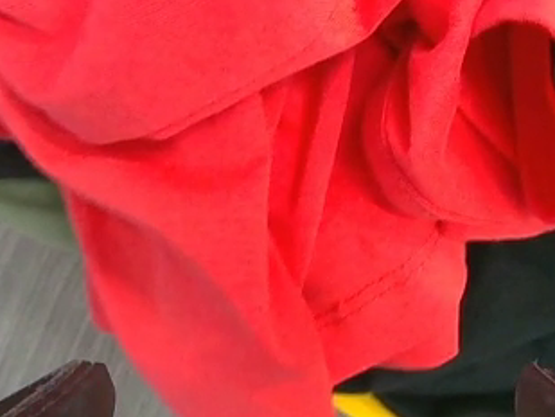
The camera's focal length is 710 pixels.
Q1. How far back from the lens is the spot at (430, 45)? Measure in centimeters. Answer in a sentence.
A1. The range from the camera to the spot at (430, 45) is 14.1 cm.

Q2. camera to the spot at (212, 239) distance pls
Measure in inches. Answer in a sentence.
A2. The range from the camera to the spot at (212, 239) is 6.2 in.

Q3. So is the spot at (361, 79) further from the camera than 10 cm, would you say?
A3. Yes.

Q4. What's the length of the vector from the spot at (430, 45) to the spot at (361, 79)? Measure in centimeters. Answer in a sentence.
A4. The real-world distance between the spot at (430, 45) and the spot at (361, 79) is approximately 2.3 cm.

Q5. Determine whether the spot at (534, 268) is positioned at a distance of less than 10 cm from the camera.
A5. No.

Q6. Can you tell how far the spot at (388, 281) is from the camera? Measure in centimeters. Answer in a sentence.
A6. The z-distance from the camera to the spot at (388, 281) is 17.7 cm.

